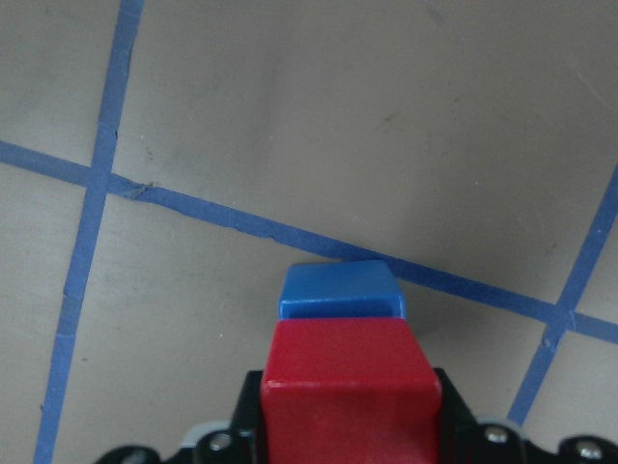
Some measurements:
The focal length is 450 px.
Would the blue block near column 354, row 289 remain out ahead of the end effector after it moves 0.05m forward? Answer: no
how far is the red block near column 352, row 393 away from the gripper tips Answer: 1.4in
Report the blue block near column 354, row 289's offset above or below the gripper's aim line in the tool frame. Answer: 1.3in up
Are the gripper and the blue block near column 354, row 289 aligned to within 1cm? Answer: no
